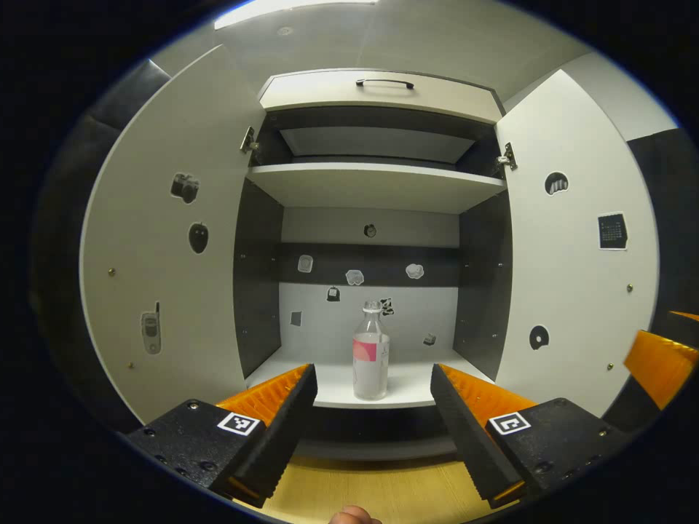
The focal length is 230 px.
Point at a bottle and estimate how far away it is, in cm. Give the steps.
Position in the image: (370, 337)
Edge pixels: (352, 349), (388, 351)
Size in the image = sqrt((388 - 352)**2 + (351 - 349)**2) = 36 px
True size ~ 5.5 cm
Depth = focal length * true size / size in the image = 230 * 5.5 / 36 = 35.1 cm
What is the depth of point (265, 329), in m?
0.479
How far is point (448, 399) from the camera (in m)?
0.107
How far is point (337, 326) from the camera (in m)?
0.593
